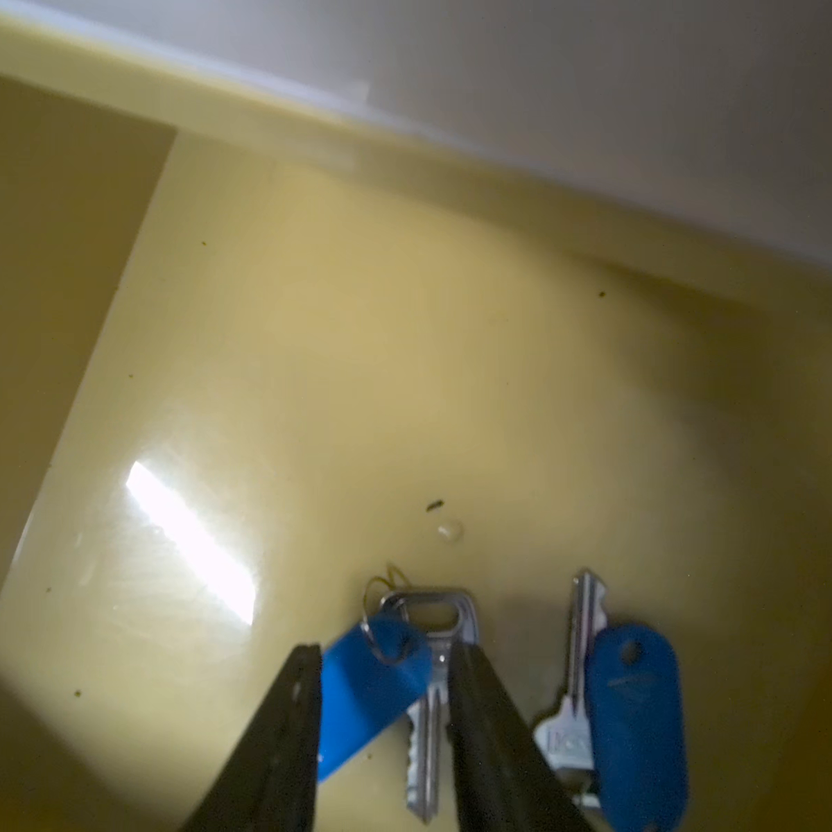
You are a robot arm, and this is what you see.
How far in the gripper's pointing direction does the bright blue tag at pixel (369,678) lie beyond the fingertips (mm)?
8 mm

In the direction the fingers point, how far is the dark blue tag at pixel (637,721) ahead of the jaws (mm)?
6 mm

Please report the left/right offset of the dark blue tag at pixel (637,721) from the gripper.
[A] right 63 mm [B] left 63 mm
A

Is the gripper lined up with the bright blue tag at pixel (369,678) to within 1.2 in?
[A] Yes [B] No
A

